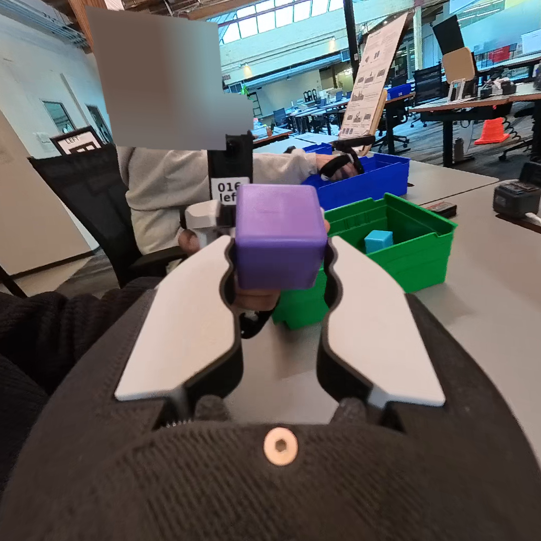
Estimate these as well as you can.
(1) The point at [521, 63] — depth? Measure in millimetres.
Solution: roughly 3648 mm
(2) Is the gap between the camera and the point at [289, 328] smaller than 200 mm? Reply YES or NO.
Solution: NO
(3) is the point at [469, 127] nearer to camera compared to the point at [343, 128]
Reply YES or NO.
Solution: NO
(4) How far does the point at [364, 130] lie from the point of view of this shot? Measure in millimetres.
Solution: roughly 1027 mm
